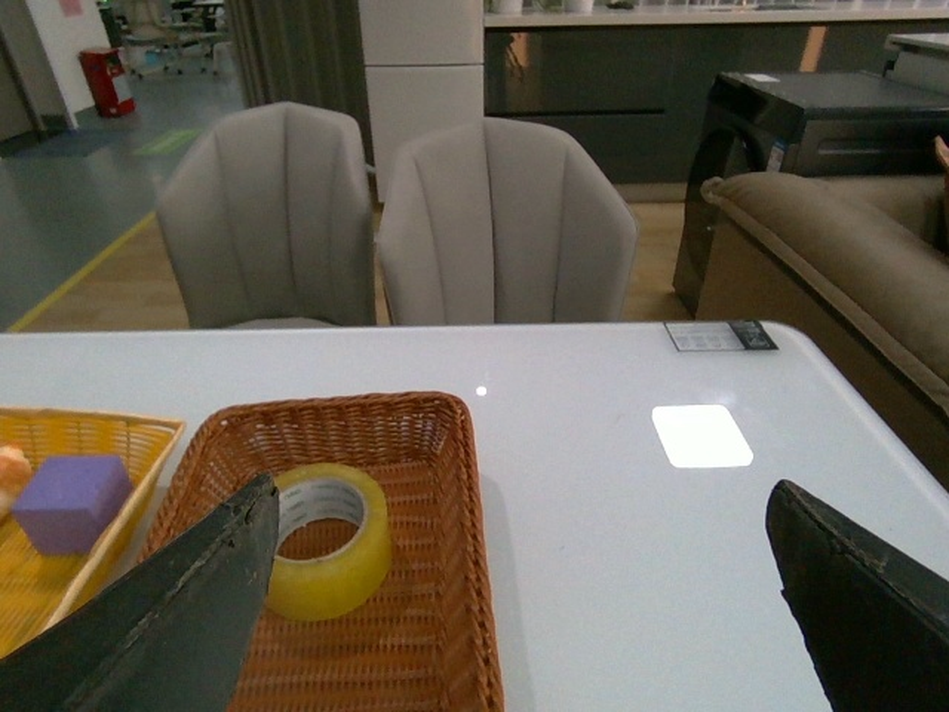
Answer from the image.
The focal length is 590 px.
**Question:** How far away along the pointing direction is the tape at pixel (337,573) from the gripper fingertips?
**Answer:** 21.4 centimetres

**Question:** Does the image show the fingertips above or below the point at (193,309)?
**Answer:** Below

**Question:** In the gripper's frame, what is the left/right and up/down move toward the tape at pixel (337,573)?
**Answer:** Left by 10.7 centimetres, then down by 27.2 centimetres

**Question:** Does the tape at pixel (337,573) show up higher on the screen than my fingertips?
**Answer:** No

